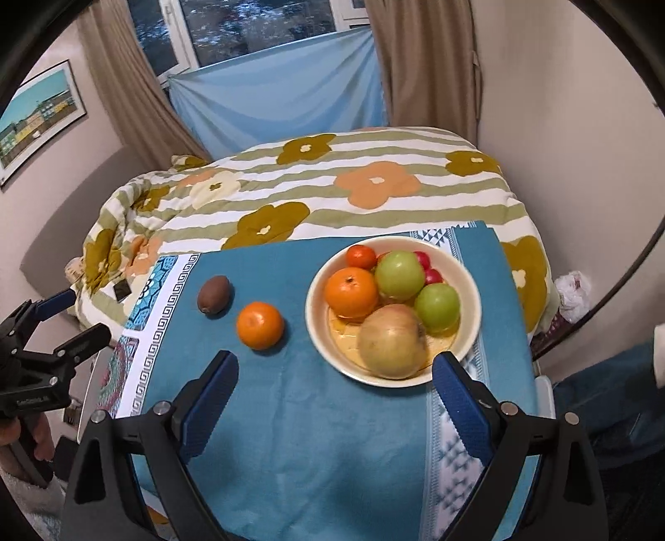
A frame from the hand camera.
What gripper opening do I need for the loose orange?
5.7 centimetres
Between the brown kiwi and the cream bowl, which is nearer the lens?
the cream bowl
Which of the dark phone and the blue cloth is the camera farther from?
the dark phone
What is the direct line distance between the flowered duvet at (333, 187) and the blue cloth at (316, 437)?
75.8 centimetres
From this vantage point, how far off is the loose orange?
27.9 centimetres
